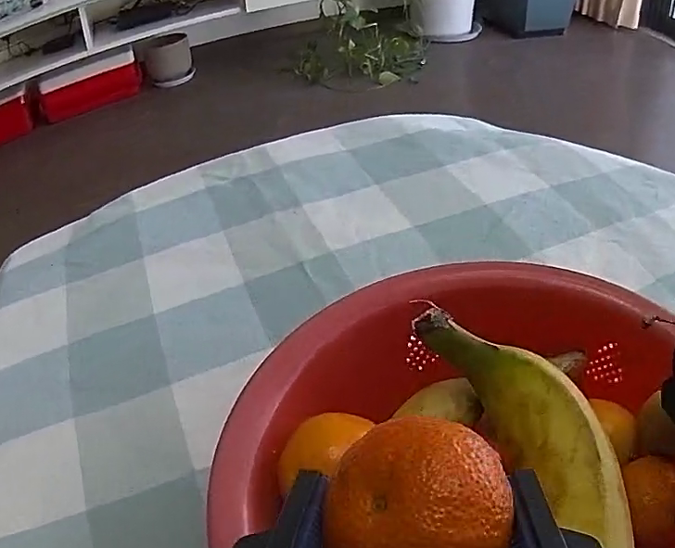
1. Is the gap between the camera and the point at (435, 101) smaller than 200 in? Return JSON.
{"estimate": true}
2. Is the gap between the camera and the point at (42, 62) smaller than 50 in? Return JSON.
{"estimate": false}
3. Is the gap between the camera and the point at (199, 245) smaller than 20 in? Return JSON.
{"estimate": true}
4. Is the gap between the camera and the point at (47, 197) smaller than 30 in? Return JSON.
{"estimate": false}
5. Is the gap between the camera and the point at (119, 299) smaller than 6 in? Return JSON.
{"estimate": false}
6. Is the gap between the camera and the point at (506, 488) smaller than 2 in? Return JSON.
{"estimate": false}
